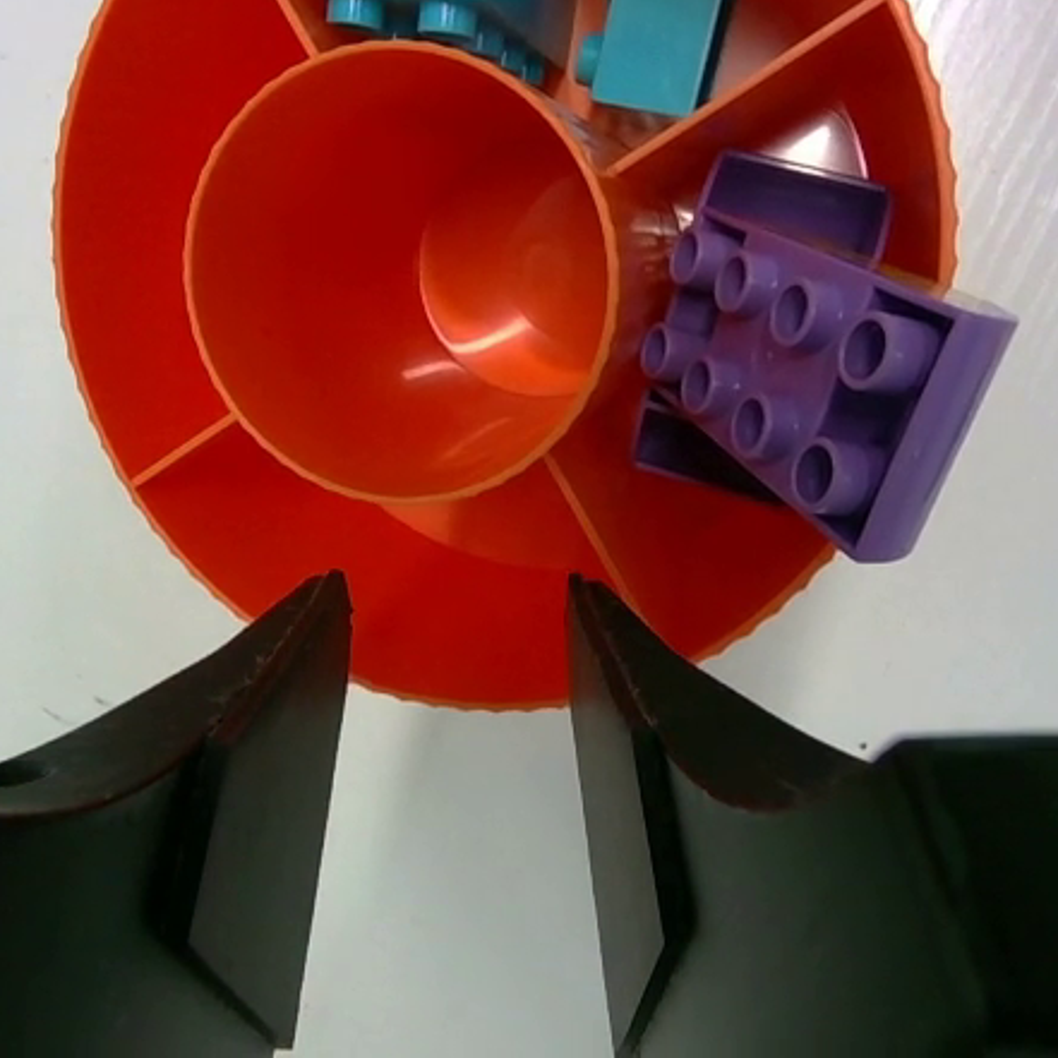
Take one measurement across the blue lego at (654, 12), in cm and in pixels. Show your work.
Actual span ≈ 2.0 cm
Edge pixels: (610, 3), (722, 27)
Span in the image = √((722 − 610)² + (27 − 3)²) = 115 px
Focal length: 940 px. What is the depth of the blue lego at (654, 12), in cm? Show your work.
Distance from the camera = focal length × actual span ÷ span in the image = 940 × 2.0 ÷ 115 = 16.3 cm
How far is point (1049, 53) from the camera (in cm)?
19.7
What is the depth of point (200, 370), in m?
0.192
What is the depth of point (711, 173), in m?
0.161
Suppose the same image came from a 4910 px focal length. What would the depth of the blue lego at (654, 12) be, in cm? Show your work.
Distance from the camera = focal length × actual span ÷ span in the image = 4910 × 2.0 ÷ 115 = 85.4 cm
